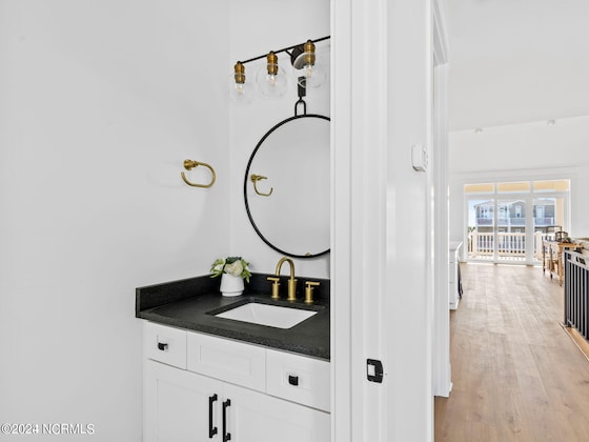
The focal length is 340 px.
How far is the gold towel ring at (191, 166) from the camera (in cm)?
166.8
